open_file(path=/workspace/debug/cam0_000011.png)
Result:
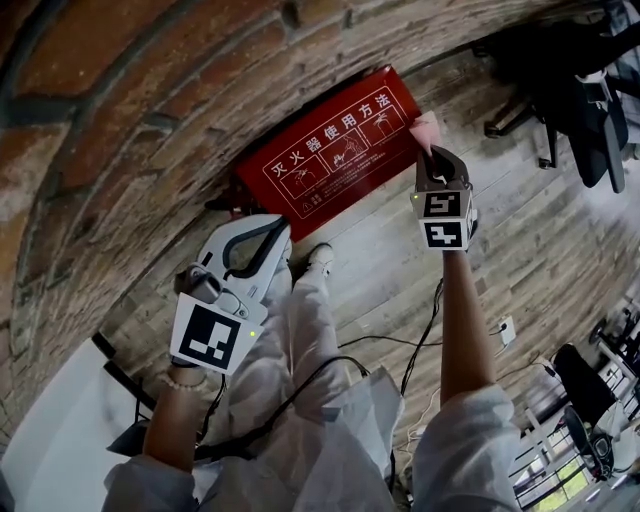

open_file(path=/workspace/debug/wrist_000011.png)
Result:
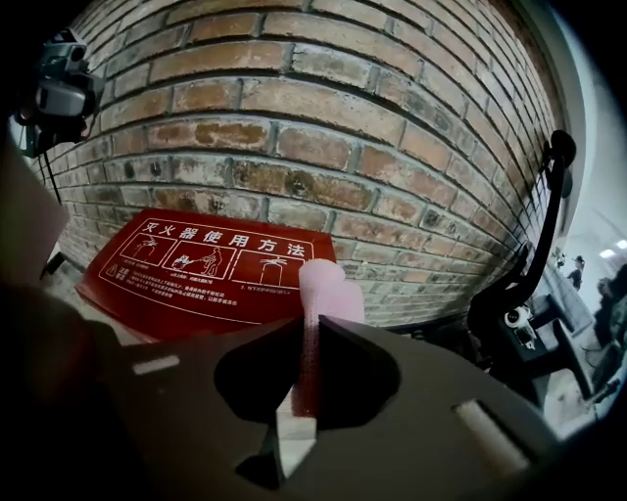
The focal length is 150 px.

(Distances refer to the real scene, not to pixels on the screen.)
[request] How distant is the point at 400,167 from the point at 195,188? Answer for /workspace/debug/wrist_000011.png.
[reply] about 35.4 centimetres
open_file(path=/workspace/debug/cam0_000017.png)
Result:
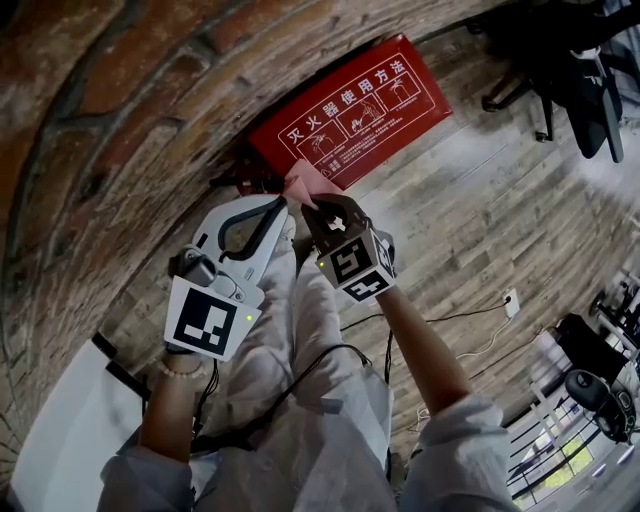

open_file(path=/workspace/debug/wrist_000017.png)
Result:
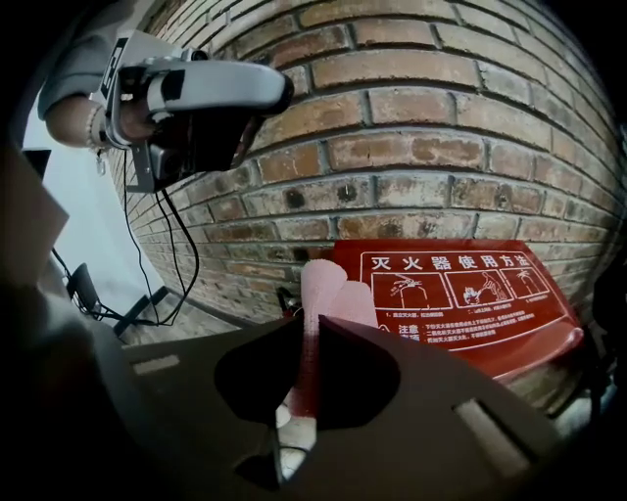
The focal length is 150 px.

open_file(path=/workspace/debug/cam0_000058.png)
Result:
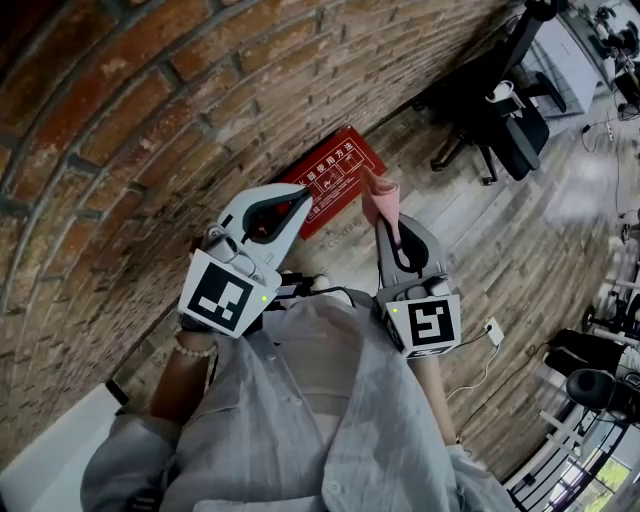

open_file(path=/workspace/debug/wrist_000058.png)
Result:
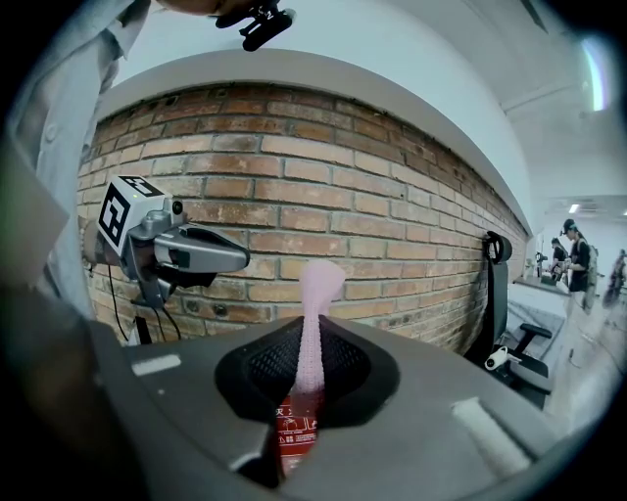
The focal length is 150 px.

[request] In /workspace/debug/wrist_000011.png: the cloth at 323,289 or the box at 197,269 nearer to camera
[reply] the cloth
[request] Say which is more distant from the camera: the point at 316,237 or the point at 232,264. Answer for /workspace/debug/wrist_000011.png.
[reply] the point at 316,237
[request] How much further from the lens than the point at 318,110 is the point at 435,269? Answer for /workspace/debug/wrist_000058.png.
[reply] about 12.8 centimetres
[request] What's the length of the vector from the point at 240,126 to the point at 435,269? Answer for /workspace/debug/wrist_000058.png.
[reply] about 76.7 centimetres
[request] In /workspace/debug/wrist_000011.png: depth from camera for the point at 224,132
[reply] about 16.6 centimetres
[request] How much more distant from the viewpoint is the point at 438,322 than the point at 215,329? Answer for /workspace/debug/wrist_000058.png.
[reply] about 17.7 centimetres
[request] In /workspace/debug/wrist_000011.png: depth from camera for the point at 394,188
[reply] about 23.3 centimetres
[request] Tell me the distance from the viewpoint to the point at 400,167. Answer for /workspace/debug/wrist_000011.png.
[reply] about 21.2 centimetres
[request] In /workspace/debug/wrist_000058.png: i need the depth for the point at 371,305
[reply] about 40.5 centimetres
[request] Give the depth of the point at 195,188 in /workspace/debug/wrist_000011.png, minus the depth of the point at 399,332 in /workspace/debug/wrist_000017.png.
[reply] 10.0 centimetres
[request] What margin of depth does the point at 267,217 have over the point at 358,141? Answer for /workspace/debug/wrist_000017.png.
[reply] about 11.3 centimetres
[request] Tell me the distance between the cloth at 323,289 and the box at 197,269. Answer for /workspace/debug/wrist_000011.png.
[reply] about 14.2 centimetres
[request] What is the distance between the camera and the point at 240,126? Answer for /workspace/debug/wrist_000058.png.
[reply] about 29.3 centimetres
